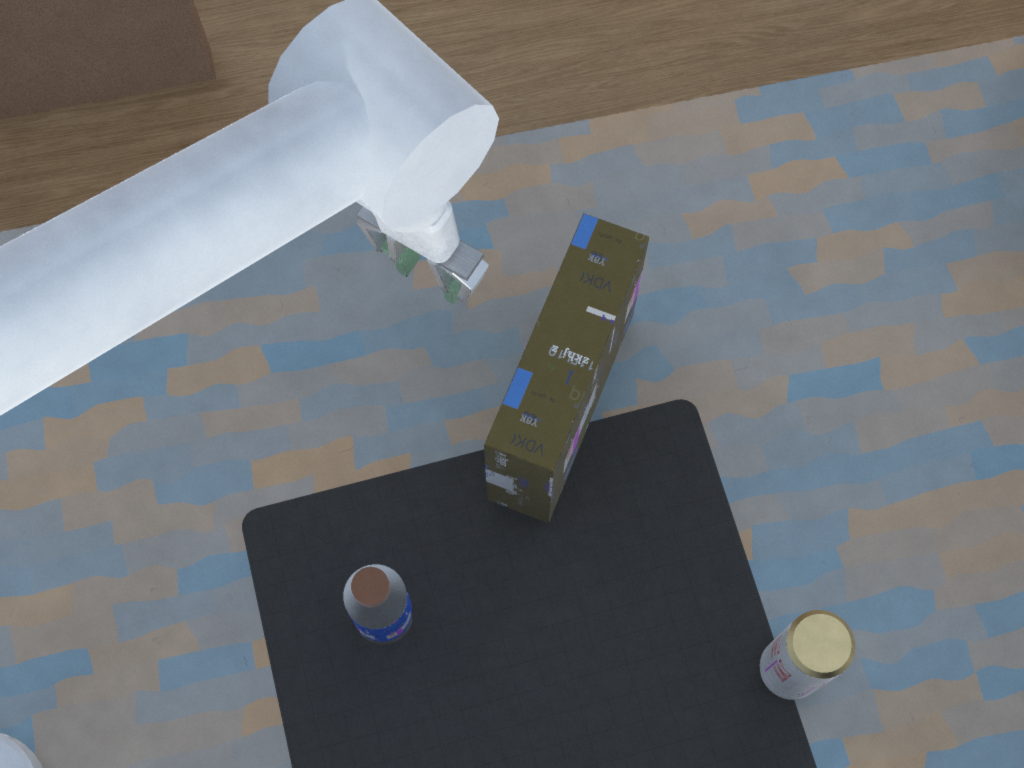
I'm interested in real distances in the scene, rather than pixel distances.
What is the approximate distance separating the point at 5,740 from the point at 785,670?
0.64m

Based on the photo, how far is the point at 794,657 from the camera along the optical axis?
42.35 inches

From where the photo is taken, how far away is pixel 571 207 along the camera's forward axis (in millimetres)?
1356

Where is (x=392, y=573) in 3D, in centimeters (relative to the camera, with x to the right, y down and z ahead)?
(-9.7, 15.4, 113.6)

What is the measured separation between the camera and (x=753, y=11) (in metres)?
2.32

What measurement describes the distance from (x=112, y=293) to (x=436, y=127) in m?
0.20

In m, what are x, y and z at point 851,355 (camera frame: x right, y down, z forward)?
(0.316, -0.026, 1.303)

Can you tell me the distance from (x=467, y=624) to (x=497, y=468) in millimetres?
158

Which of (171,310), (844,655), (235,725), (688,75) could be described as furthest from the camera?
(688,75)

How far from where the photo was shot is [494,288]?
1.33 m

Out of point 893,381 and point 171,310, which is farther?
point 893,381

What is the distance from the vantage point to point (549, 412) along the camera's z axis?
110.8 centimetres

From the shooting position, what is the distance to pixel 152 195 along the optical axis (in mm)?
704

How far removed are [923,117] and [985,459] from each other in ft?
1.16

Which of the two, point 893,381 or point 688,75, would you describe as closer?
point 893,381

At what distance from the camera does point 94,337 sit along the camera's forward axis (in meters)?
0.68

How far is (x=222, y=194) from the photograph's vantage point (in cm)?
71.8

